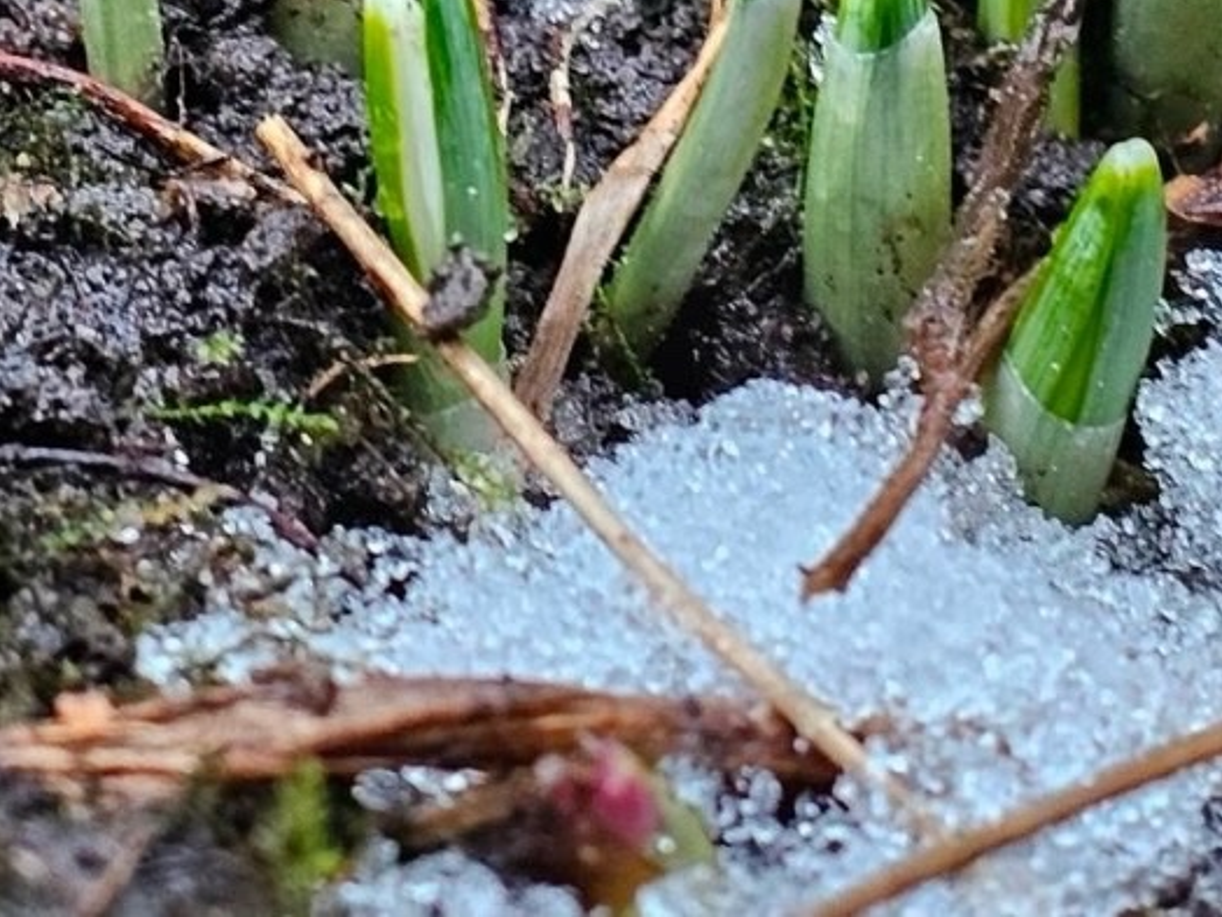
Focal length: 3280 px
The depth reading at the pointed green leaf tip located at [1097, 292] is 0.217m.
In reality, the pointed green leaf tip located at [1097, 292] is 0.008m wide.
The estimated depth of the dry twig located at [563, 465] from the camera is 0.213m.
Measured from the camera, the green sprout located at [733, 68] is 0.225m away.
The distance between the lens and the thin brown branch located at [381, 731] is 0.197m.
